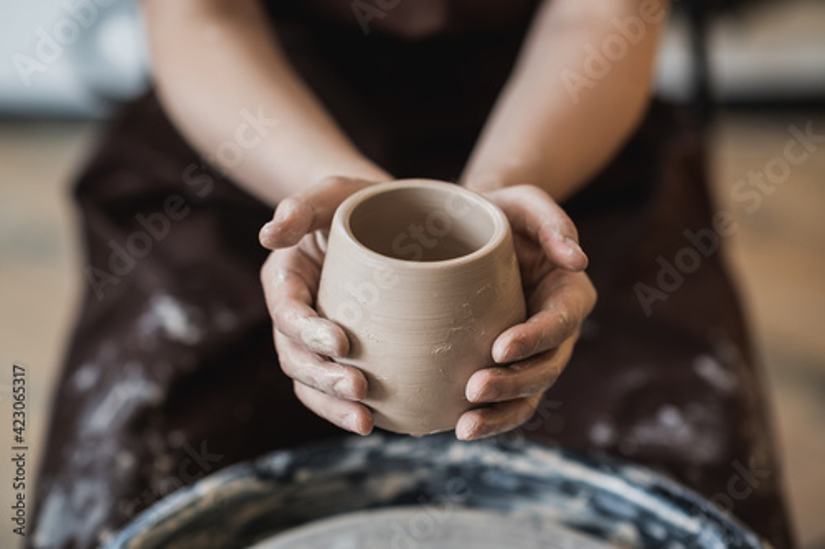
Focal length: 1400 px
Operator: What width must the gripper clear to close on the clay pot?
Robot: roughly 8.8 cm
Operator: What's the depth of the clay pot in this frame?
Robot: roughly 59.8 cm
